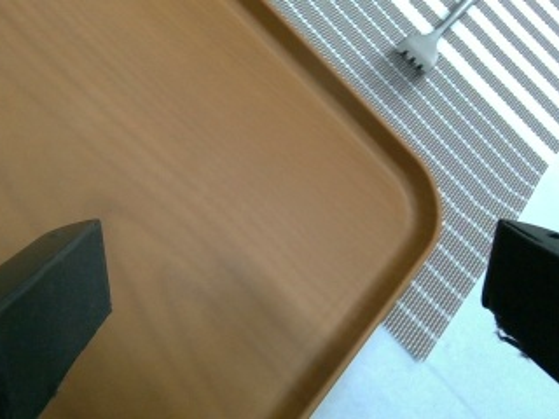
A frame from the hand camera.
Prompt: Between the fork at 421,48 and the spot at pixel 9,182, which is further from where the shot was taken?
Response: The fork at 421,48

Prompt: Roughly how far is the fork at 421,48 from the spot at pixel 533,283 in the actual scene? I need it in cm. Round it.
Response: 18 cm

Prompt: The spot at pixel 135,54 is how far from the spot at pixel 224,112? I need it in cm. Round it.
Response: 5 cm

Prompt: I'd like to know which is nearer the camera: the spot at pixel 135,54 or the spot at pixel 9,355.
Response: The spot at pixel 9,355

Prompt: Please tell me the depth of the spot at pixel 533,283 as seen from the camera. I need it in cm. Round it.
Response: 8 cm

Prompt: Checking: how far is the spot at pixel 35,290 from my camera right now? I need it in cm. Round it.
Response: 6 cm

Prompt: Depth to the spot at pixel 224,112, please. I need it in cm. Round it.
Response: 17 cm

